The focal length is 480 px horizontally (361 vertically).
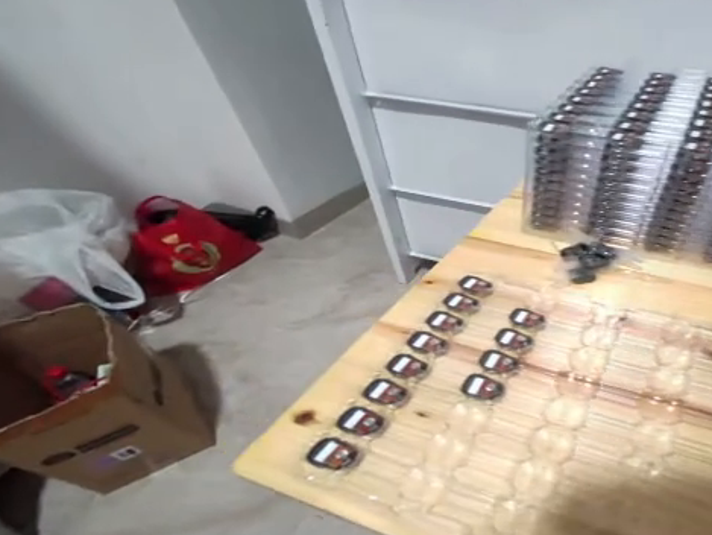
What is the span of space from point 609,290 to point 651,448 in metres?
0.218

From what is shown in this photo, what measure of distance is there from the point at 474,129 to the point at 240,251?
1001 millimetres

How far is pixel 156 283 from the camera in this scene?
5.872ft

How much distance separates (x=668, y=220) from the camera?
18.09 inches

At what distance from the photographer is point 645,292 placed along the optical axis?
0.448 m

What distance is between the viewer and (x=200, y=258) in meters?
1.751

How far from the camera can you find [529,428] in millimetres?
354

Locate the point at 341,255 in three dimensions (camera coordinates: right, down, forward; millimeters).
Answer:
(-41, -56, 1947)

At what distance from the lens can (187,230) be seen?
1.704 m

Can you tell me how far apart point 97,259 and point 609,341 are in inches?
56.25

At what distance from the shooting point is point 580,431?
34.0 cm

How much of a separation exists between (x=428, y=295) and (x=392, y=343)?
8.4 centimetres

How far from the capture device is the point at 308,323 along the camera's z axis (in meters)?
1.721

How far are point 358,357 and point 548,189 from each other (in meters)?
0.318

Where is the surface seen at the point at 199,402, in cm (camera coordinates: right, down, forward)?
(-34.7, 42.8, 132.1)

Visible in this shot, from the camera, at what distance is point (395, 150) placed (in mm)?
1218

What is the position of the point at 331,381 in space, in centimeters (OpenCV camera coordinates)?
(-1.8, 13.0, 44.2)
